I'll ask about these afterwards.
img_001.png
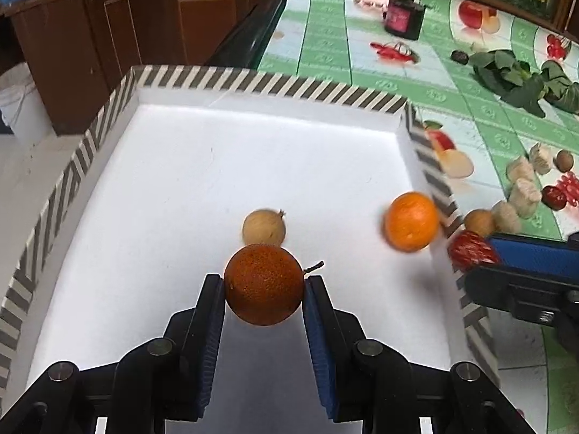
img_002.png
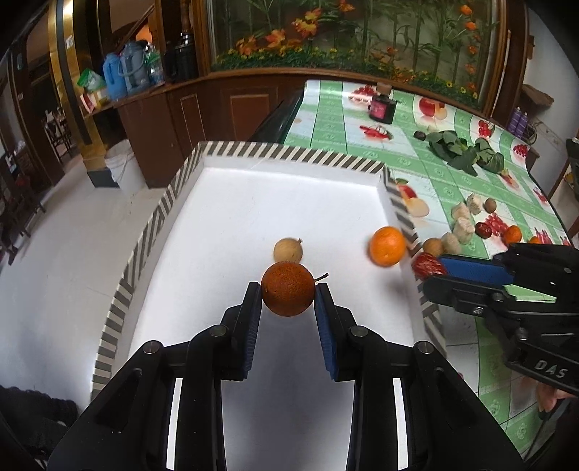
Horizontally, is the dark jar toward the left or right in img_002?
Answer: Right.
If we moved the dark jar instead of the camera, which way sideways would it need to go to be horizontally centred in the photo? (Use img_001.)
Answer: Left.
